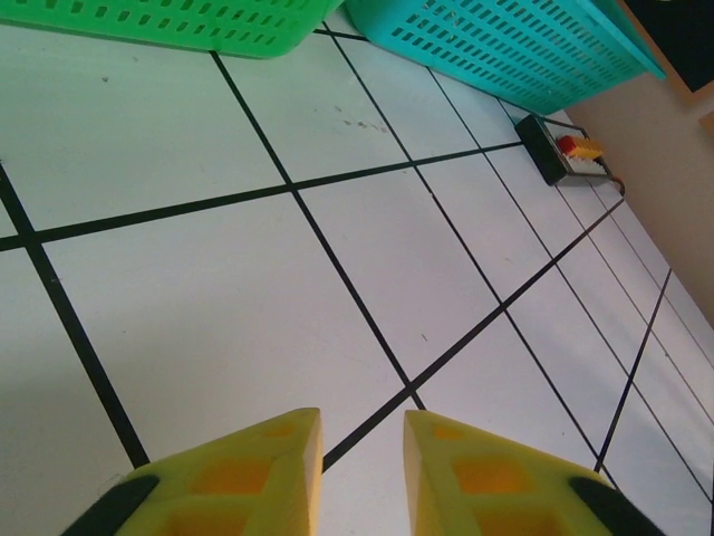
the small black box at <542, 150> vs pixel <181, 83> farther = the small black box at <542, 150>
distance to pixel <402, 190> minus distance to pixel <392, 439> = 8 cm
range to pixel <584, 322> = 31 cm
